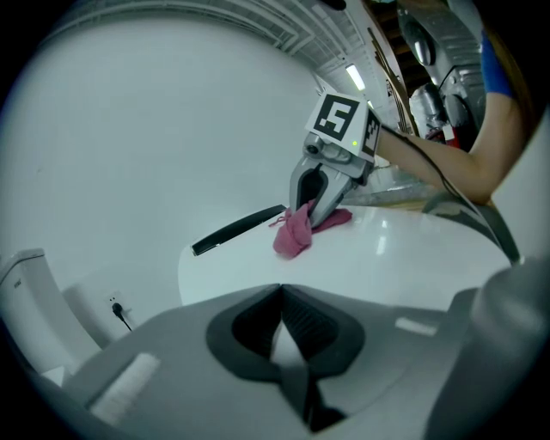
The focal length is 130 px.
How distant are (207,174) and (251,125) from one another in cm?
40.7

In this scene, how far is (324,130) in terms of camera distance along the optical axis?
0.14m

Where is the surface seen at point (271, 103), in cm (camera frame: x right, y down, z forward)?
(-4.9, -83.8, 74.6)

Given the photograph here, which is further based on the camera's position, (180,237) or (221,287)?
(180,237)

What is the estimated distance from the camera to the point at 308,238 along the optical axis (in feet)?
0.55

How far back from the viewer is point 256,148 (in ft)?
2.12

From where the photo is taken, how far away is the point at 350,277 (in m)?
0.12

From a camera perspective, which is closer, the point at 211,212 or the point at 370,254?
the point at 370,254

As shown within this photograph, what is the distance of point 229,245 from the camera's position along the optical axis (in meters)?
0.27

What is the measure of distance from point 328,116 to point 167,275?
63.2 centimetres

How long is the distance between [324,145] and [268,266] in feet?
0.61

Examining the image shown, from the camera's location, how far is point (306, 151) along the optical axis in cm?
18.3

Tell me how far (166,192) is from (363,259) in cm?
60.5

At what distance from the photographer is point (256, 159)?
64.1 cm

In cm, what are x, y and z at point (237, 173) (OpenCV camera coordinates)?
(-19.1, -22.1, 57.8)

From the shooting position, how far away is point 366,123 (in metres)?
0.11

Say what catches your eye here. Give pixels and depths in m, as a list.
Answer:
- pink cloth (296,231): 0.167 m

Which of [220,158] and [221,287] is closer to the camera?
[221,287]
